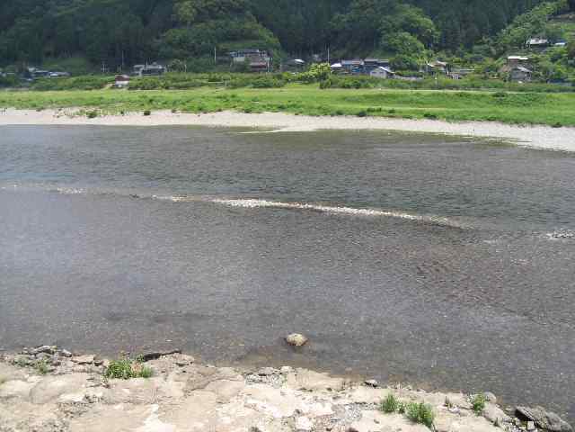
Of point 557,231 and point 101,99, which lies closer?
point 557,231

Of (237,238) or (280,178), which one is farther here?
(280,178)

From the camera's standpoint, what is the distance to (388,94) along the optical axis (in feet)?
245

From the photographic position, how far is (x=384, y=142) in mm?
45500

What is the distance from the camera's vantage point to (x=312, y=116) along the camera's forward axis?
6184 cm

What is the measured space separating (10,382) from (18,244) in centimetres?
1117

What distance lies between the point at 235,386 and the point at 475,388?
479 centimetres

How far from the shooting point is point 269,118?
201ft

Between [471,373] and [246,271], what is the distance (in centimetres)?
813

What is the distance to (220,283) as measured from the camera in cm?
1708

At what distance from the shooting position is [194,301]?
15.8m

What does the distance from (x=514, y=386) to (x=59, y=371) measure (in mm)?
9212

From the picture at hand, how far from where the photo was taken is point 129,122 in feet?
202

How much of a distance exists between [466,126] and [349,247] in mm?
38711

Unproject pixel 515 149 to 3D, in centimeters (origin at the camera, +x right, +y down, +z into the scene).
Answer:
(1670, -484, 4181)

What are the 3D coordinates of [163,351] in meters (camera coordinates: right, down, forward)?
(-2.75, 3.01, 12.68)

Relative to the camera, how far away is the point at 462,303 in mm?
15570

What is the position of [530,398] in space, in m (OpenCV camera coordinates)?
(4.74, 3.55, 11.11)

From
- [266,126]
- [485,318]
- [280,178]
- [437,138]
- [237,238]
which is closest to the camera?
[485,318]

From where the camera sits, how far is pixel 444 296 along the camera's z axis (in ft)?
52.7

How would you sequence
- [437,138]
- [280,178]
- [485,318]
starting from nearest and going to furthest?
[485,318], [280,178], [437,138]

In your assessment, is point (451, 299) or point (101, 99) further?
point (101, 99)

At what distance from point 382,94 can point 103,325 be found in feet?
218
